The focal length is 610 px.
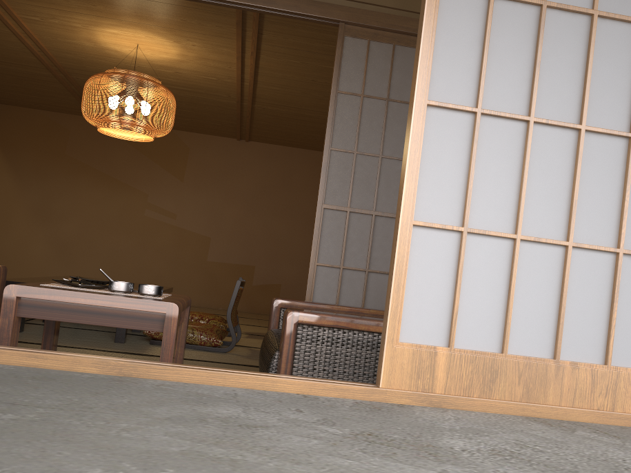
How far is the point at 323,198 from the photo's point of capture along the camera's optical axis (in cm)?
310

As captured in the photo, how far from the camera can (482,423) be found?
1280 millimetres

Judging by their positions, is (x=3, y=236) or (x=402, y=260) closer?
(x=402, y=260)

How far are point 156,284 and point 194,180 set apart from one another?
1600mm

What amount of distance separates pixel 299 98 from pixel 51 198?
4205 millimetres

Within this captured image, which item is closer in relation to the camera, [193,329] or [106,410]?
[106,410]

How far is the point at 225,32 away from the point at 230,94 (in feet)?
5.85

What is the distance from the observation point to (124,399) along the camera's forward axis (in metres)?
1.10

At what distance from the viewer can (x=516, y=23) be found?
3424 mm

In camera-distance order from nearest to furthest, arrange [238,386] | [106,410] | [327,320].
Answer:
[106,410]
[238,386]
[327,320]

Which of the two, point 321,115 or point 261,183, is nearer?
point 321,115

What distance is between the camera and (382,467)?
88 centimetres

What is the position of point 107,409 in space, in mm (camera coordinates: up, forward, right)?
(-291, 1017, -350)

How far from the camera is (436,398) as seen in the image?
1.40m

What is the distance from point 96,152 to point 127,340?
4951 millimetres

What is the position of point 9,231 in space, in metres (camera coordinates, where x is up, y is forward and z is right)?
(0.07, 8.53, -4.27)

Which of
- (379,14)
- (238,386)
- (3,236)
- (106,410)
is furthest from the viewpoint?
(3,236)

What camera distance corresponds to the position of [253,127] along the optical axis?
26.6 ft

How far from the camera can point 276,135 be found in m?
8.44

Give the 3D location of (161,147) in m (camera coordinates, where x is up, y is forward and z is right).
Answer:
(1.27, 8.85, -2.21)

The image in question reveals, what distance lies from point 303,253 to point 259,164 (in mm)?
1458

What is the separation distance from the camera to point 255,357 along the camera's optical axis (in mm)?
4442

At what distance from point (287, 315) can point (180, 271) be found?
716 cm
